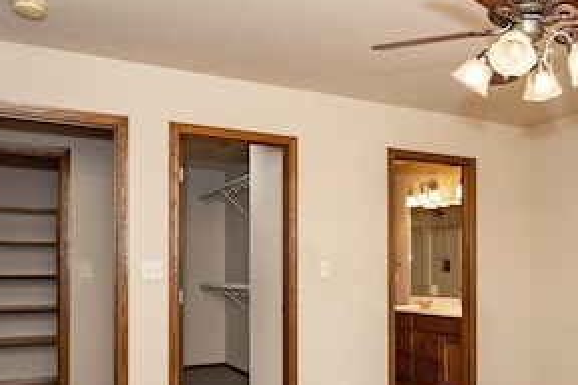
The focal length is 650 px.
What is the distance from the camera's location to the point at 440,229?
6604 mm

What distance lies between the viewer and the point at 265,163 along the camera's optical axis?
17.4ft

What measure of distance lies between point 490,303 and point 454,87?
1.90 metres

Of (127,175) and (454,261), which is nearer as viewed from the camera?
(127,175)

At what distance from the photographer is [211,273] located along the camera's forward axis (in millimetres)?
8470

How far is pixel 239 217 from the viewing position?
26.7 ft

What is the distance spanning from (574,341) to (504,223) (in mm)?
1155

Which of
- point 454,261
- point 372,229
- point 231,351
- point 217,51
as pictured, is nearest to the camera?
point 217,51

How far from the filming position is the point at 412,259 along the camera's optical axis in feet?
23.2

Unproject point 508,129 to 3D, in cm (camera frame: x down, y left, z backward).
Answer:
(-55, -189, -541)

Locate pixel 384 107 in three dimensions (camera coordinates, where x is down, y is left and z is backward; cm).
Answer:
(-64, -74, -495)

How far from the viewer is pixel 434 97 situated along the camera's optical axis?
15.3 ft

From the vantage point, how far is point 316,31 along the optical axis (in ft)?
11.6

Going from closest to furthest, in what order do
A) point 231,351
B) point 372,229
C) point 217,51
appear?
point 217,51, point 372,229, point 231,351

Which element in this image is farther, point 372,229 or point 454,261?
point 454,261

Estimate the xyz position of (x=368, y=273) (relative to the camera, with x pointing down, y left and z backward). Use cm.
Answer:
(61, -59, -475)

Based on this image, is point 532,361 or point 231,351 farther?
point 231,351

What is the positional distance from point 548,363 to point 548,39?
3.55m

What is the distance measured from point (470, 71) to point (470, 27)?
0.99m

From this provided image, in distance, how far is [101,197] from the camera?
5479mm

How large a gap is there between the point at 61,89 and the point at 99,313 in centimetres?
194

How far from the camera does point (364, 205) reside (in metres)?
4.79

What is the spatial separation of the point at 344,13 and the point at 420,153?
1.96 metres
